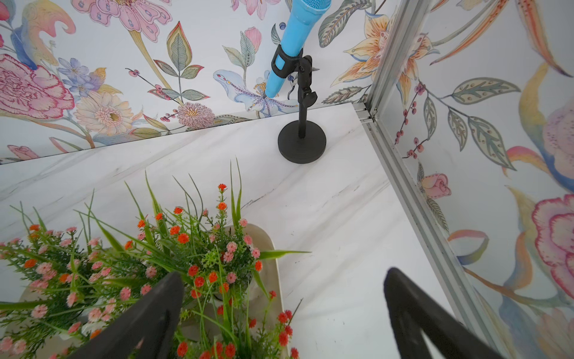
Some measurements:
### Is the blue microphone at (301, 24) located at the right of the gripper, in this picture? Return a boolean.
True

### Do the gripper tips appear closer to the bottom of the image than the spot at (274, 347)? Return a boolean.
False.

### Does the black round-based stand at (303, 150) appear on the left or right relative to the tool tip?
Right.

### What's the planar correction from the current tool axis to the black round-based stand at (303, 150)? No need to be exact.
5 centimetres right, 7 centimetres down.

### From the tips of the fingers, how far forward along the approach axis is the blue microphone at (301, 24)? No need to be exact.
25 centimetres.

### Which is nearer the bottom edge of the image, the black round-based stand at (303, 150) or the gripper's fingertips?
The gripper's fingertips.

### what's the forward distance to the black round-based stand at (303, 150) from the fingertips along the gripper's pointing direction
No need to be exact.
36 centimetres.

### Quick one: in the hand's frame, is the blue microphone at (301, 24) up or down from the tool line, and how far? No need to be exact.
13 centimetres up.

